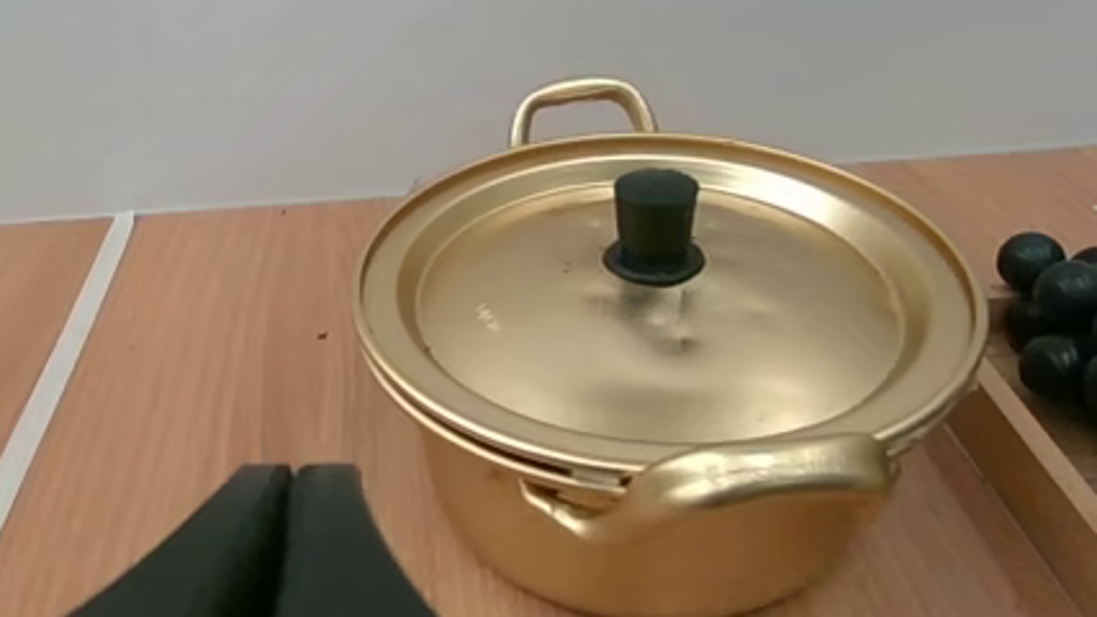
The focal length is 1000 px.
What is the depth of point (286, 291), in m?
0.43
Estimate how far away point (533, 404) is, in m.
0.24
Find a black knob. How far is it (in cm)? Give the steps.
Pixel: (651, 224)
Endpoints: (655, 168), (655, 286)
Span in the image = 286 - 168 = 118 px
Actual span ≈ 3.2 cm
Distance from the camera = focal length × actual span / span in the image = 1000 × 3.2 / 118 = 27.1 cm
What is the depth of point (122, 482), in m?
0.33
